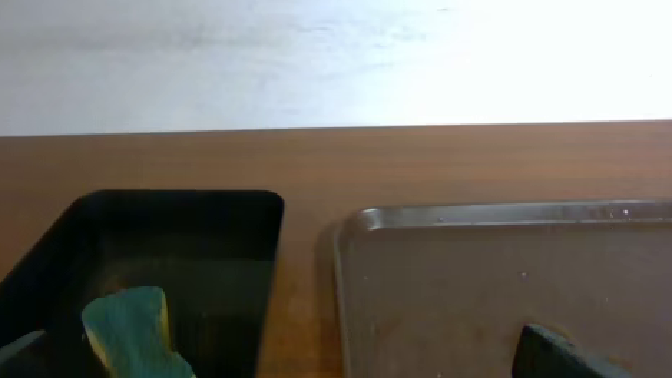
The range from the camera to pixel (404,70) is 60.0 cm.
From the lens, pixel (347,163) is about 53.8 cm away.
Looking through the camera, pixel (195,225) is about 40.6 cm away.
